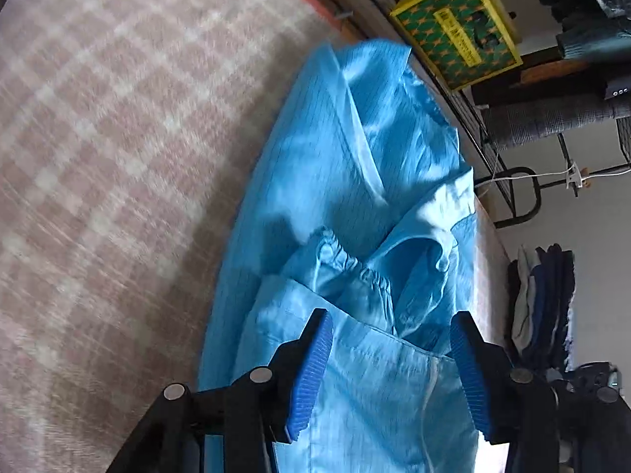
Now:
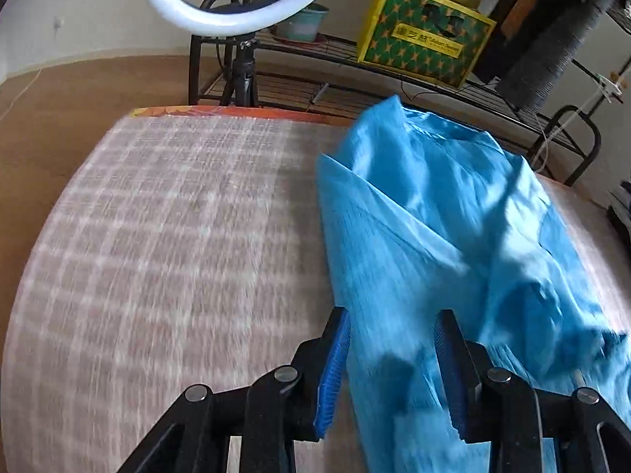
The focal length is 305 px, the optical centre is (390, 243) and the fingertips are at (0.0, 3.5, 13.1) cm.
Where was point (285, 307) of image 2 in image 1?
[216, 134]
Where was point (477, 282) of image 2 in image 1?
[386, 220]
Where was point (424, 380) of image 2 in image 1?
[311, 260]
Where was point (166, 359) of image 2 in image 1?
[83, 114]
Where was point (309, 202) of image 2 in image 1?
[287, 72]
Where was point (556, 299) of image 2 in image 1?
[445, 280]
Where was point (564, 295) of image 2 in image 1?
[450, 284]
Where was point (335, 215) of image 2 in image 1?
[307, 89]
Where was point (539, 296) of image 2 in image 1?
[431, 265]
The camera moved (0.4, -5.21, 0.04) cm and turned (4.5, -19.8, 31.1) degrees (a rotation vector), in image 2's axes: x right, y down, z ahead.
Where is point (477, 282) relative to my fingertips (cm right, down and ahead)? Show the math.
Match in image 1: (386, 220)
Lens distortion: small
With the camera's turn undone = (386, 220) rotated by (-4.5, 19.8, -31.1) degrees = (484, 219)
Disparity in y = 219 - 282 = -63 px
Pixels from centre = 219 - 243 = -24 px
Depth = (focal length * move down - pixels from centre * move ahead) / disparity = (305 * (-5.21) - (-24) * 0.04) / (-63) = (-1589.05 - (-0.96)) / (-63) = -1588.09 / (-63) = 25.2 cm
Right of the camera ~ 7.4 cm
Down from the camera ~ 3.3 cm
From the fingertips = (right, down, depth) - fingertips = (7.4, 3.3, 25.2) - (0.0, 3.5, 13.1) = (7.4, -0.2, 12.1) cm
Between the fingers? no
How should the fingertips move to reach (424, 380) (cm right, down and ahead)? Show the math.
Match in image 1: (311, 260)
Lens distortion: too large to triangulate
Estimated depth ~ 18.3 cm
Right of the camera ~ 2.2 cm
Down from the camera ~ 8.9 cm
From the fingertips = (right, down, depth) - fingertips = (2.2, 8.9, 18.3) - (0.0, 3.5, 13.1) = (2.2, 5.4, 5.2) cm
Between the fingers? no
